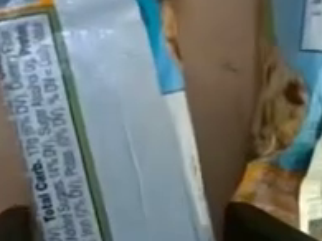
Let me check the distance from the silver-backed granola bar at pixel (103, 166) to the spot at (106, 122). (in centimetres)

Around 0.7 centimeters.

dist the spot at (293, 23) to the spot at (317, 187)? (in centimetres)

Around 2.9 centimeters.

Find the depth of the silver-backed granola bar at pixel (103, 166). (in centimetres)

Around 8.8 centimeters.

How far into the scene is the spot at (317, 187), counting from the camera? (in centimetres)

Around 10.1 centimeters.

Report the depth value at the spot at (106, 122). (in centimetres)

Around 8.7 centimeters.

